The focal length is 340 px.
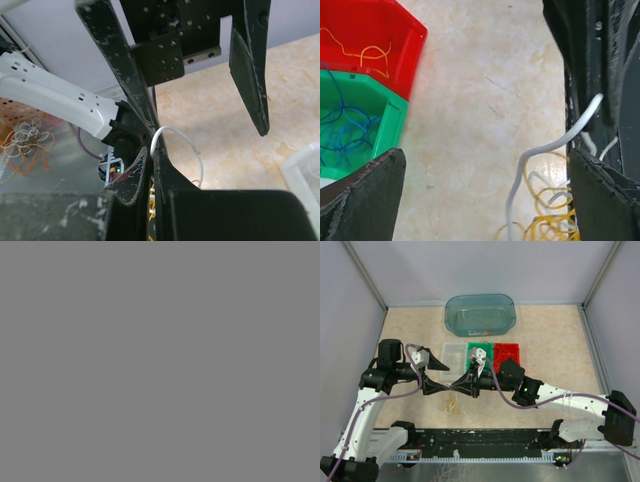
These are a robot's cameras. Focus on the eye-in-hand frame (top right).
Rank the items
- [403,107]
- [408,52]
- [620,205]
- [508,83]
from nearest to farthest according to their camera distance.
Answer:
[620,205]
[403,107]
[408,52]
[508,83]

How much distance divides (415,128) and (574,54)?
1.117 ft

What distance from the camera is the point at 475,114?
45.7 centimetres

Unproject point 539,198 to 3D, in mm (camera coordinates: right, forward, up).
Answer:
(72, 409, -93)

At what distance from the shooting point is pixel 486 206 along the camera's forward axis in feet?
1.320

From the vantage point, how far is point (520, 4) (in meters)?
0.550

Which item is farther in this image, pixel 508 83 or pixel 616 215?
pixel 508 83

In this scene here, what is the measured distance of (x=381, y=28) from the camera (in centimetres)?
47.3

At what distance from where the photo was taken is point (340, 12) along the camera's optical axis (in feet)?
1.496

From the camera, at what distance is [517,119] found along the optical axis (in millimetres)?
456

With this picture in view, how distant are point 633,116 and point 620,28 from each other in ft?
1.227

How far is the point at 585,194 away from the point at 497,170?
0.302m

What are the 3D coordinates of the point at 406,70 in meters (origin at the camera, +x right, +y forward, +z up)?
(-0.094, 0.437, 0.064)

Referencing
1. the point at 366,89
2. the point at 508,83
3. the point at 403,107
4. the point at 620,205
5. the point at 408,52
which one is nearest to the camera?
the point at 620,205

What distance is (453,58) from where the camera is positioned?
1.629ft

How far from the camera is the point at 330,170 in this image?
1.092 ft

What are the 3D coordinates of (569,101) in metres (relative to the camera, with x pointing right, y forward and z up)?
(0.124, 0.472, 0.027)

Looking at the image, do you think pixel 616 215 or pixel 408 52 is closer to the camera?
pixel 616 215

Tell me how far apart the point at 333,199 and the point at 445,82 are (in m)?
0.394

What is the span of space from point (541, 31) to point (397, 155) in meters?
0.438

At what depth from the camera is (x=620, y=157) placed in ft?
1.416

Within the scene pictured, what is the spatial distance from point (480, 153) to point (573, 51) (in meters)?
0.315

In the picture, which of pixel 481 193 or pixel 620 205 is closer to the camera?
pixel 620 205
